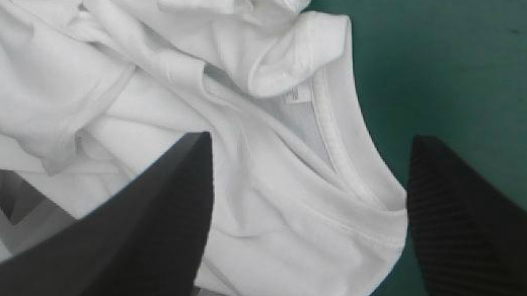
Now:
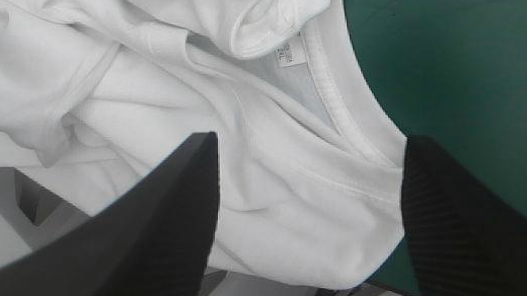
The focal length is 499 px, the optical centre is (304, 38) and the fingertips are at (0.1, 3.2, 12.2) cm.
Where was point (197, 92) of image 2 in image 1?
[205, 119]
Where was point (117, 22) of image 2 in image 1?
[139, 47]
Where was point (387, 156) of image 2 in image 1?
[379, 198]
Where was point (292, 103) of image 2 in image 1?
[294, 139]
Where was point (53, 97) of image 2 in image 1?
[69, 111]
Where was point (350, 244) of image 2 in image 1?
[336, 278]
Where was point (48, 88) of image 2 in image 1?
[64, 102]
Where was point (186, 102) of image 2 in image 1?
[194, 128]
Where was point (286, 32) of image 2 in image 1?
[300, 76]
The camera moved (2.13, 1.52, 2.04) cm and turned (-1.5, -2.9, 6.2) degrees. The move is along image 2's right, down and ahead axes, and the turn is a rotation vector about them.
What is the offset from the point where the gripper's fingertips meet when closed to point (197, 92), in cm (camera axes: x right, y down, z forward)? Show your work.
Same point in image 1: (205, 119)
Lens distortion: small
Corrected for the turn = (205, 119) rotated by (1.5, 2.9, -6.2) degrees = (240, 114)
Shift in x = 240 - 197 = 43 px
Pixels from centre = 240 - 304 = -64 px
Depth = (focal length · move right - pixels from centre · move ahead) / shift = (499 · 2.13 - (-64) · 2.04) / 43 = (1062.87 - (-130.56)) / 43 = 1193.43 / 43 = 27.8 cm
Right of the camera = (x - centre x) · depth / focal length = (197 - 304) · 27.8 / 499 = -6.0 cm
Down from the camera = (y - centre y) · depth / focal length = (92 - 38) · 27.8 / 499 = 3.0 cm
Offset = (right, down, depth) - fingertips = (-6.0, 3.0, 27.8) - (0.1, 3.2, 12.2) = (-6.1, -0.2, 15.6) cm
Between the fingers? no
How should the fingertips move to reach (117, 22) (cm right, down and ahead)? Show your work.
Same point in image 1: (139, 47)
Lens distortion: small
Corrected for the turn = (139, 47) rotated by (1.5, 2.9, -6.2) degrees = (168, 50)
Shift in x = 168 - 117 = 51 px
Pixels from centre = 168 - 304 = -136 px
Depth = (focal length · move right - pixels from centre · move ahead) / shift = (499 · 2.13 - (-136) · 2.04) / 51 = (1062.87 - (-277.44)) / 51 = 1340.31 / 51 = 26.3 cm
Right of the camera = (x - centre x) · depth / focal length = (117 - 304) · 26.3 / 499 = -9.9 cm
Down from the camera = (y - centre y) · depth / focal length = (22 - 38) · 26.3 / 499 = -0.8 cm
Offset = (right, down, depth) - fingertips = (-9.9, -0.8, 26.3) - (0.1, 3.2, 12.2) = (-10.0, -4.0, 14.1) cm
Between the fingers? no
